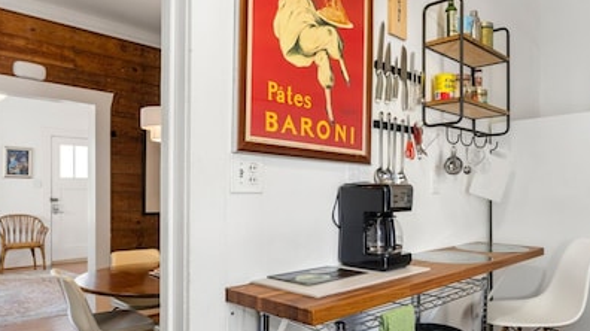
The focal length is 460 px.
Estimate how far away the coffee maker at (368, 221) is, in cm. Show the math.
Edge pixels: (373, 182), (373, 270)
Real size parallel to the image plane ≈ 32.2 cm
Size in the image = 270 - 182 = 88 px
Depth = focal length · real size / size in the image = 460 · 32.2 / 88 = 168.3 cm
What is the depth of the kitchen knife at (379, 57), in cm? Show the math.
Edge pixels: (380, 23), (380, 101)
Real size parallel to the image plane ≈ 33.4 cm
Size in the image = 101 - 23 = 78 px
Depth = focal length · real size / size in the image = 460 · 33.4 / 78 = 197.0 cm
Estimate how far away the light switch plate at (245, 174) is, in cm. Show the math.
Edge pixels: (247, 159), (247, 193)
Real size parallel to the image plane ≈ 10.8 cm
Size in the image = 193 - 159 = 34 px
Depth = focal length · real size / size in the image = 460 · 10.8 / 34 = 146.1 cm
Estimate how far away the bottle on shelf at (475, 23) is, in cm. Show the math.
Edge pixels: (472, 10), (479, 41)
Real size parallel to the image plane ≈ 15.3 cm
Size in the image = √((479 - 472)² + (41 - 10)²) = 32 px
Depth = focal length · real size / size in the image = 460 · 15.3 / 32 = 219.9 cm
